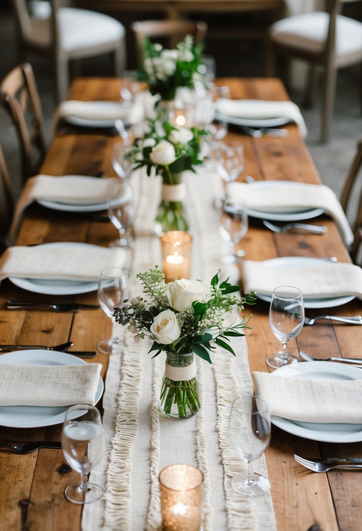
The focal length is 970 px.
The span of the white chair cushion located at (x=78, y=29) along its longest direction is 0.4 m.
The larger object between the beige linen napkin located at (x=292, y=199) and the clear wine glass located at (x=250, y=441) turns out to be the beige linen napkin.
Checking the beige linen napkin located at (x=292, y=199) against the white chair cushion located at (x=78, y=29), the one with less depth is the beige linen napkin.
When the stemmed wine glass located at (x=83, y=449) and the white dinner plate located at (x=305, y=263) are compared by camera distance, the farther is the white dinner plate.
In the real scene, the white flower bouquet located at (x=182, y=329) and the white dinner plate located at (x=305, y=263) are separated by 0.6 m, point to point.
